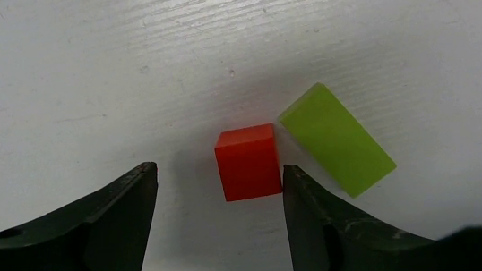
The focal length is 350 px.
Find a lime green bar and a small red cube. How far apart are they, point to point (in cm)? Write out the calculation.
Lime green bar: pixel (318, 120), depth: about 15.1 cm
Small red cube: pixel (246, 151), depth: about 14.5 cm
Gap in the image plane: about 3.4 cm
Depth gap = 15.1 - 14.5 = 0.6 cm
Straight-line distance = sqrt(gap in the image plane^2 + depth gap^2) = sqrt(3.4^2 + 0.6^2) = 3.5 cm
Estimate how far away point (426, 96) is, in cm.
15.5
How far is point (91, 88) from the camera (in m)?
0.169
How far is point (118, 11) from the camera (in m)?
0.158
